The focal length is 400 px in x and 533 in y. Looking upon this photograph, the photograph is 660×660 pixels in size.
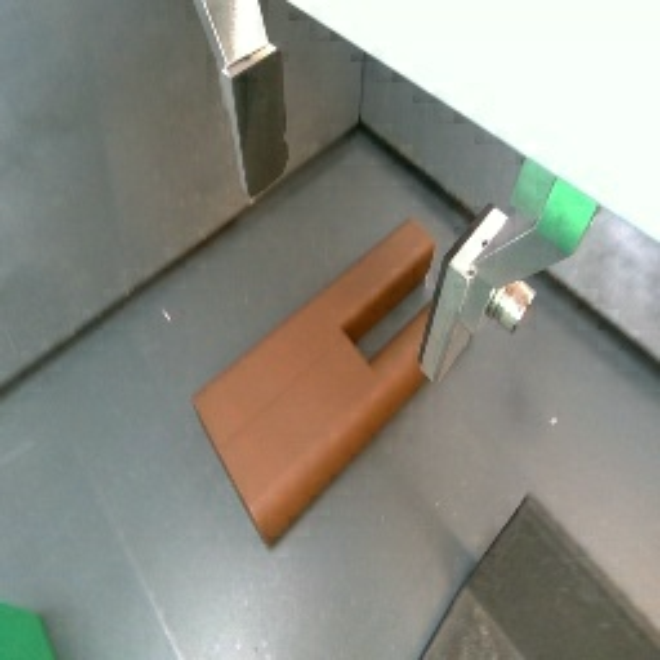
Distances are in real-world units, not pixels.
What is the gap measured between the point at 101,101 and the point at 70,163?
31 millimetres

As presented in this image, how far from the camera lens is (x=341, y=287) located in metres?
0.221

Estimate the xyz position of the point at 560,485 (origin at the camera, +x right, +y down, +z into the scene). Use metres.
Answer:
(0.119, 0.058, 0.199)

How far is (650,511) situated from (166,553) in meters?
0.231

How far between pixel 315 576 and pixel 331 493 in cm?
2.9

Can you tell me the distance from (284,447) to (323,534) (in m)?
0.037

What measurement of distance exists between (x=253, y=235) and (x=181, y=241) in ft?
0.153

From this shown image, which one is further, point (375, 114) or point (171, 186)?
point (375, 114)

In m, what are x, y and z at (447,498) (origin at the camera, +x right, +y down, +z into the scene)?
(0.061, 0.062, 0.195)

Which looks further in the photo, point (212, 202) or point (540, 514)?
point (212, 202)

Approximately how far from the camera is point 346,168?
30.2cm

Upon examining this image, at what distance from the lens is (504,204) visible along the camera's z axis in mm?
262

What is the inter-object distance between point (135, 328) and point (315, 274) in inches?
4.36

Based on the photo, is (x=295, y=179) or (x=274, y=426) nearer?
(x=274, y=426)

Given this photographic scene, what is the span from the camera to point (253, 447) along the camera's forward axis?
7.07 inches

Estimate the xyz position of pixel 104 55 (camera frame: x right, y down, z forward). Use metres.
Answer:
(-0.120, -0.114, 0.220)

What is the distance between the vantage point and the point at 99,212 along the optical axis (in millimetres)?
225

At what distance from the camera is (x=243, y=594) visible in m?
0.175

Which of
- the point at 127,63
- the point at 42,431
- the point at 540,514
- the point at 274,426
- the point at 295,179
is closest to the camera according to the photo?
the point at 540,514

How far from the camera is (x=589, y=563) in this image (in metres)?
0.149

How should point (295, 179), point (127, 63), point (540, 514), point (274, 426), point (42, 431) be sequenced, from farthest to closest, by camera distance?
point (295, 179) > point (127, 63) > point (42, 431) > point (274, 426) > point (540, 514)

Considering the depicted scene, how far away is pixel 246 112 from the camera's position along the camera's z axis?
144 millimetres

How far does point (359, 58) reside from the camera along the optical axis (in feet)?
1.013
